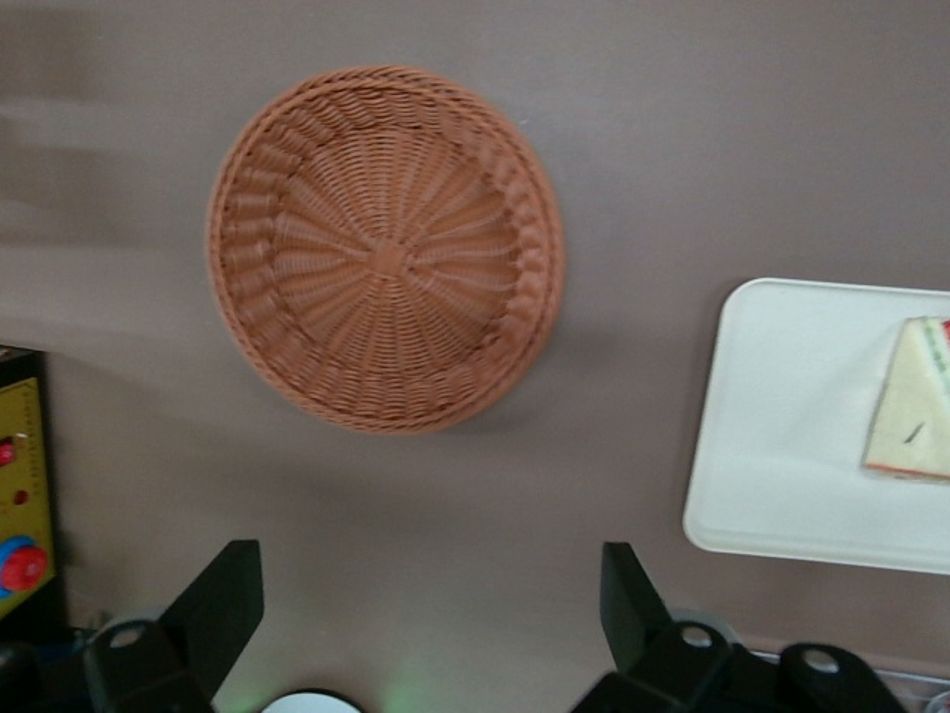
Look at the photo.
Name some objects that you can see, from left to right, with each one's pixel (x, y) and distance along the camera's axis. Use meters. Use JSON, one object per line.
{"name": "yellow black control box", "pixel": [27, 560], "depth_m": 0.565}
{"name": "brown wicker basket", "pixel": [386, 245], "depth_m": 0.501}
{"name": "white rectangular tray", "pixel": [797, 378], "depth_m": 0.515}

